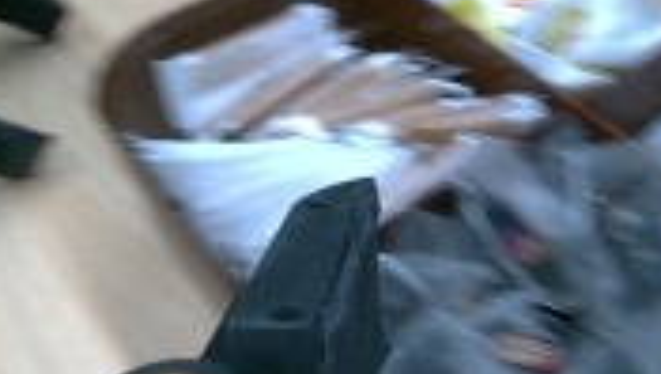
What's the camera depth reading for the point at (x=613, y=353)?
0.203 m.
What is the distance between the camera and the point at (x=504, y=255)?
0.229 m.
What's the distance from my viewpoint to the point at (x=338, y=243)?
0.085 m.
